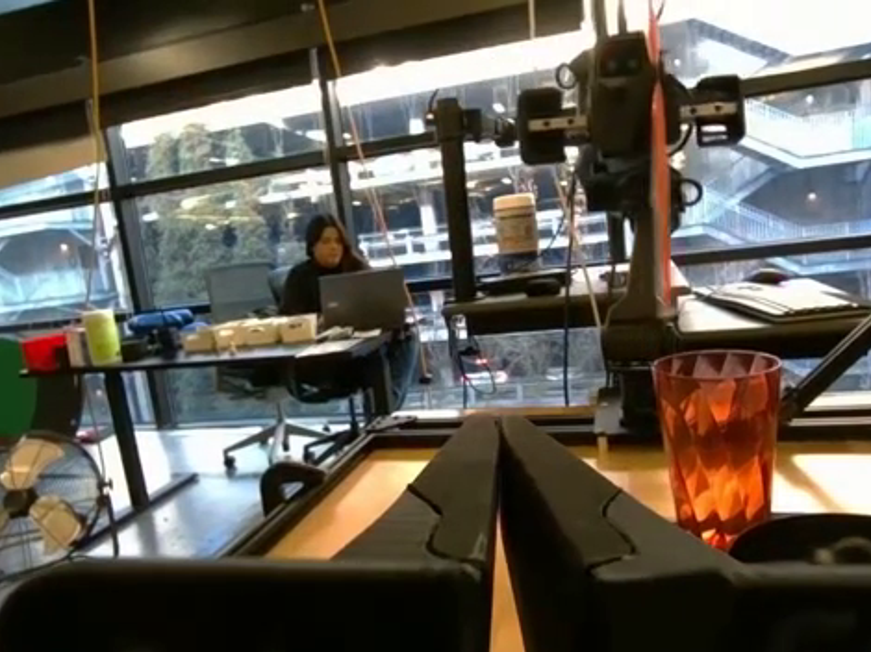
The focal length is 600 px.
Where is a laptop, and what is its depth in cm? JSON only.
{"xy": [366, 302], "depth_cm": 248.7}
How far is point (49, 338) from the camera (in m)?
2.673
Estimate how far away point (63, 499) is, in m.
2.483
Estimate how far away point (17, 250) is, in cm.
411.7
